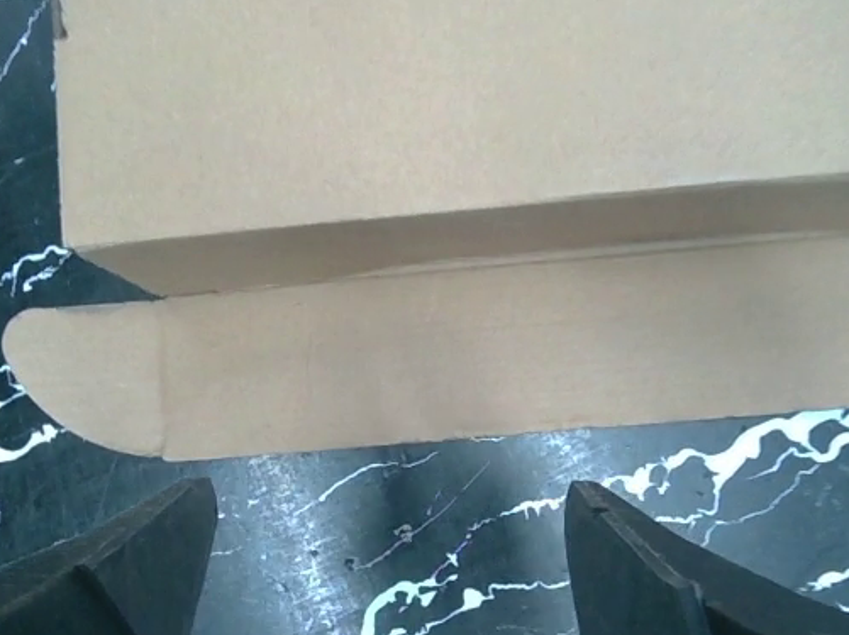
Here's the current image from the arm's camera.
[request] if the hand moves 72 mm straight ahead, does it still fall short of the box at (536, 115)
[reply] yes
[request] Left or right of the claw is the box at (536, 115)?
[reply] right
